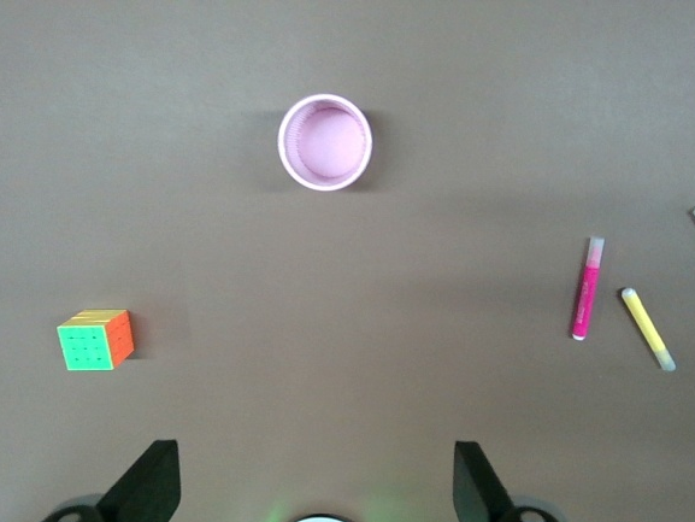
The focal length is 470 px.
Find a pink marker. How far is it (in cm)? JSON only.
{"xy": [581, 324], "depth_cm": 59.0}
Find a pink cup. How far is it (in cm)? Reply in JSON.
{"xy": [324, 135], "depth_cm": 53.3}
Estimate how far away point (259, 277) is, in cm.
59.6
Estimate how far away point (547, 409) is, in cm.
64.1
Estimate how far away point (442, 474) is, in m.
0.679
